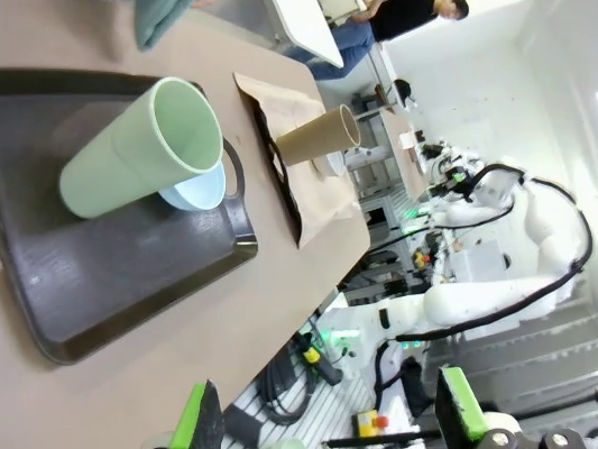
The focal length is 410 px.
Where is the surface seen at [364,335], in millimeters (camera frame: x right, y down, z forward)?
(179, 303, 1086)

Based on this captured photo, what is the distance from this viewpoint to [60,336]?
12.73 inches

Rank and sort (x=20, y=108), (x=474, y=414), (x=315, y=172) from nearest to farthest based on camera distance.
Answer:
1. (x=474, y=414)
2. (x=20, y=108)
3. (x=315, y=172)

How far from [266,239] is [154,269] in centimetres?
28.0

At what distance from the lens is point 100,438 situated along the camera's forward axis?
12.70 inches

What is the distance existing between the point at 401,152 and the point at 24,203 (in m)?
2.260

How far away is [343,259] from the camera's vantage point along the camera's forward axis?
1.018 meters

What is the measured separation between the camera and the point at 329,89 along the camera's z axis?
475.2 cm

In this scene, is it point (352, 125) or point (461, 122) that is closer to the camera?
point (352, 125)

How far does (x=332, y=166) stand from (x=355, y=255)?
0.876 feet

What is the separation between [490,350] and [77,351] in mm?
5142

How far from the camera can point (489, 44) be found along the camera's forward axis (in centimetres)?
447.1

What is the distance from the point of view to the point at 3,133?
12.49 inches

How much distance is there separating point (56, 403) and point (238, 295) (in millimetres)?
327

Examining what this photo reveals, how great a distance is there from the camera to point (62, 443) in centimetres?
28.5

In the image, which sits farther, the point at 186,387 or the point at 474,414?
the point at 186,387

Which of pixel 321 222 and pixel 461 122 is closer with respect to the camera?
pixel 321 222

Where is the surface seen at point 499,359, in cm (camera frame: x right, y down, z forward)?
(243.4, 161.9, 435.3)

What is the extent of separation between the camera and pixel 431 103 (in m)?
5.037

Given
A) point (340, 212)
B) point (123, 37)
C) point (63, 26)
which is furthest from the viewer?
point (340, 212)

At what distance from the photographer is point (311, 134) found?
0.783m

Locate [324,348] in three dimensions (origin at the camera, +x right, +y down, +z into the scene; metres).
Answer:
(0.070, 0.337, 1.078)

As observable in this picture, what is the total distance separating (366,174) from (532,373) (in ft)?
9.916
